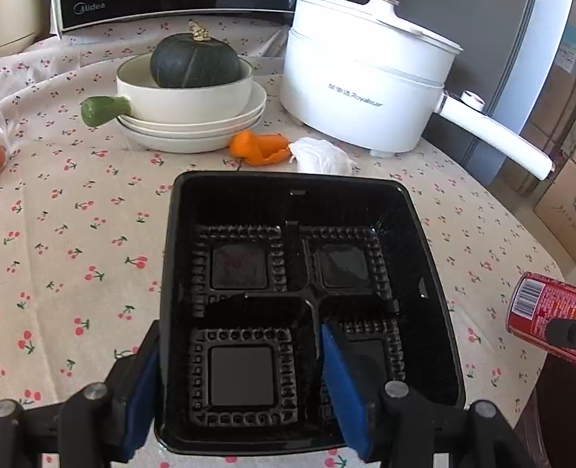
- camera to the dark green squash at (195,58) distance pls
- Estimated at 276 millimeters.
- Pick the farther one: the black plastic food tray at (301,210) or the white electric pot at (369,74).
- The white electric pot lies farther out.
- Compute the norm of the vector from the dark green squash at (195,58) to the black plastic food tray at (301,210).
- Roughly 224 millimeters.
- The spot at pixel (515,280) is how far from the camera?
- 296 millimeters or so.
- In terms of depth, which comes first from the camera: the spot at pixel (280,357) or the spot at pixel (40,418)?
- That would be the spot at pixel (40,418).
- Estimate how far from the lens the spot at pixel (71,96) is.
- 346 millimeters.
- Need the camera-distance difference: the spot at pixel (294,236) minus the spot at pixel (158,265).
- Close to -77 millimeters.
